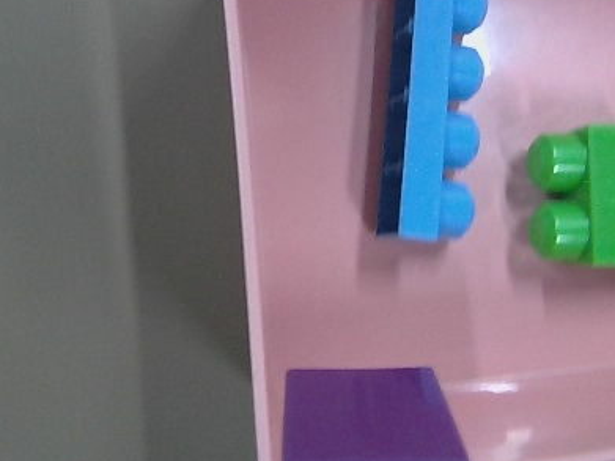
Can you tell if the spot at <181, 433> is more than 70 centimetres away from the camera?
No
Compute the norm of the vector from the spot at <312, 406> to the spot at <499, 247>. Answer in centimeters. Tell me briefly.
Around 23.9 centimetres.
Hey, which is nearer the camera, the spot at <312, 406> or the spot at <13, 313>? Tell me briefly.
The spot at <312, 406> is closer.
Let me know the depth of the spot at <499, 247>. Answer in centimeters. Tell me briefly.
Somewhere near 36.6 centimetres.
